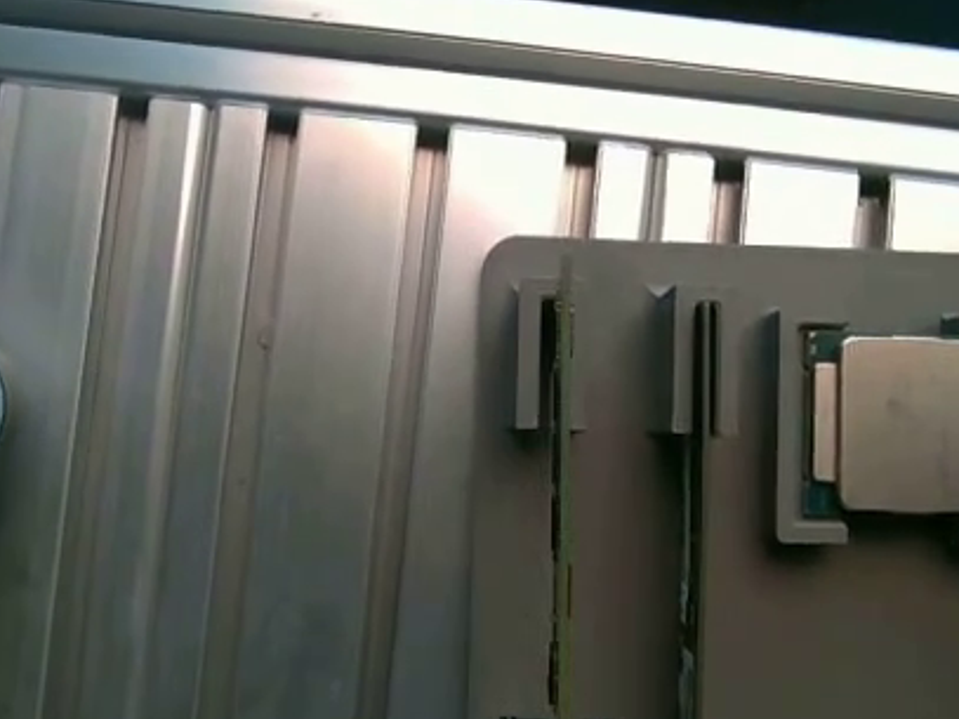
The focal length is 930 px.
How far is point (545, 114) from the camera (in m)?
0.248
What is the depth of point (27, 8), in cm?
24.6
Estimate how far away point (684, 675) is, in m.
0.224
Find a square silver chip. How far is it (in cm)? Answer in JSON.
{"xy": [913, 394], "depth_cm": 22.3}
